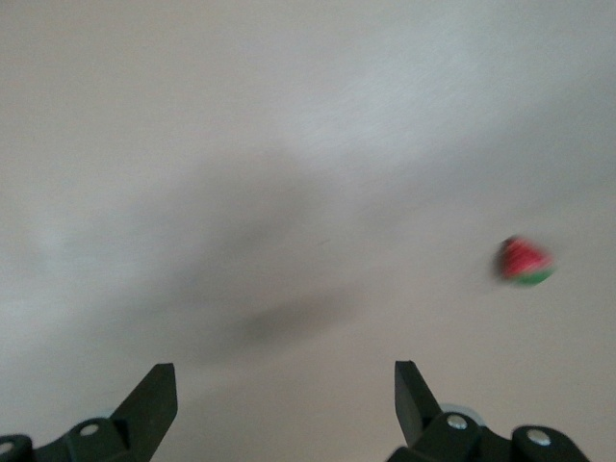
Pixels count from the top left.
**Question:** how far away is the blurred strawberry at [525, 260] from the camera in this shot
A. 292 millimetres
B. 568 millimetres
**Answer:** A

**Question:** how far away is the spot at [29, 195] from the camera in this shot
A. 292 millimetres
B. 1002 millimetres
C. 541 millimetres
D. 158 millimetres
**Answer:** A

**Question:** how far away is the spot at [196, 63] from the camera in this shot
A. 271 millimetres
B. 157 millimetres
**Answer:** A

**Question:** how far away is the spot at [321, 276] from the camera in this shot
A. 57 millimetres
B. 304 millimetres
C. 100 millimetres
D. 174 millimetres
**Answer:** B

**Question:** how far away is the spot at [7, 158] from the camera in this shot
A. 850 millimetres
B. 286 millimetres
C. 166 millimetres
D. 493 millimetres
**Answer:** B

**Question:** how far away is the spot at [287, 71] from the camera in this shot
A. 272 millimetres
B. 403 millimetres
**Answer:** A

